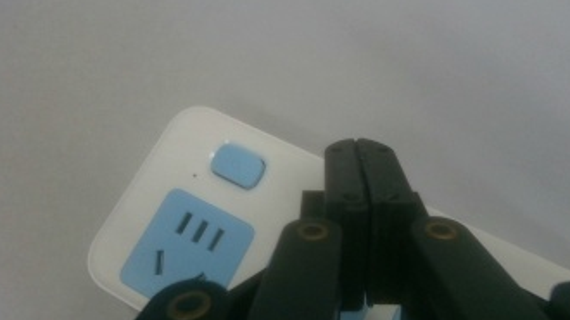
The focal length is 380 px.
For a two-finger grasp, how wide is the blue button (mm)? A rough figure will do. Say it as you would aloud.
thirteen millimetres
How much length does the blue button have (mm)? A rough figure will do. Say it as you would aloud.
nineteen millimetres
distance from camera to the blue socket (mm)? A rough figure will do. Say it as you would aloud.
one hundred twenty-three millimetres
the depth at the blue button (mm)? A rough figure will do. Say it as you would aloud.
one hundred thirty-one millimetres
